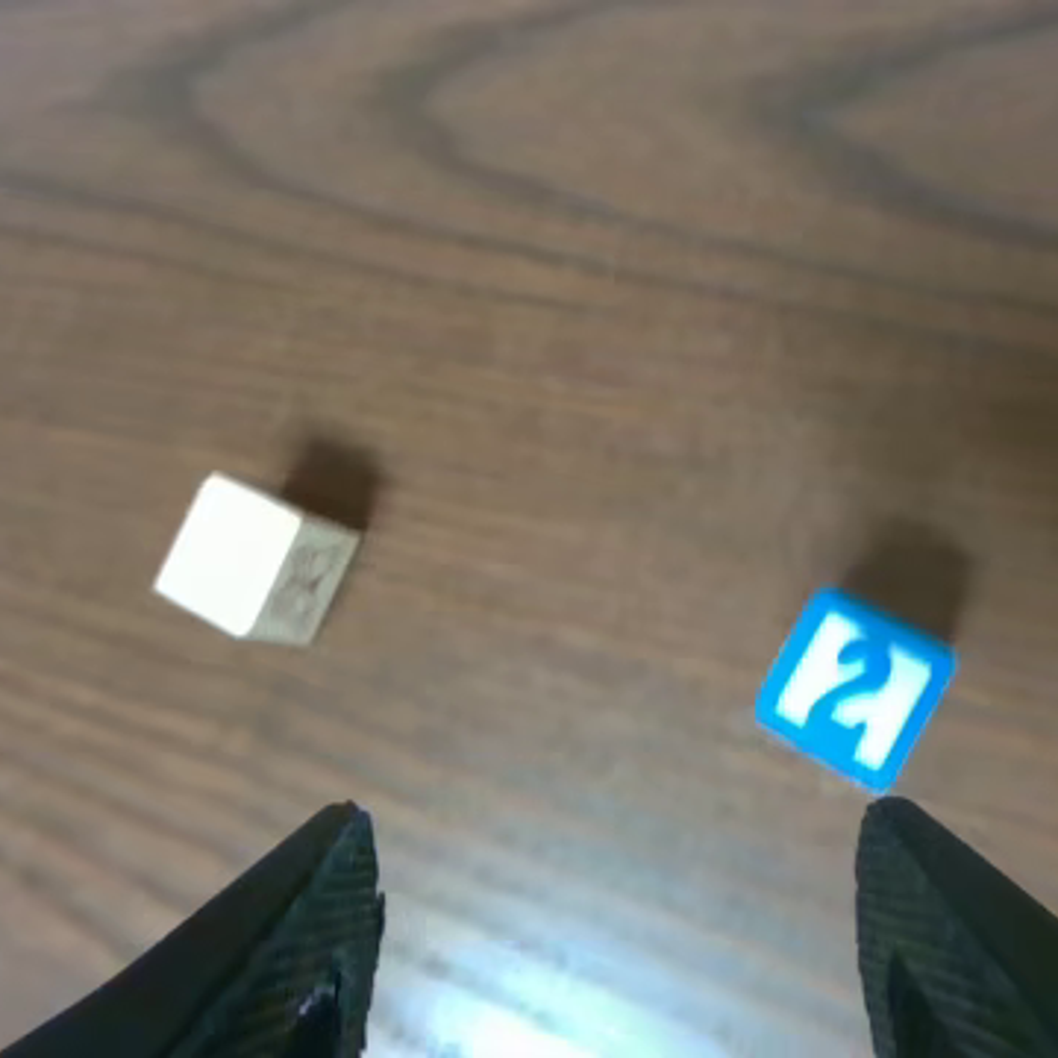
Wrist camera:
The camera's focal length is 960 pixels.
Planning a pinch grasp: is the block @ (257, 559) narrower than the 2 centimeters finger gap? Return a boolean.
False
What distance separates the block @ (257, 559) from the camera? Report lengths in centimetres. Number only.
22.0
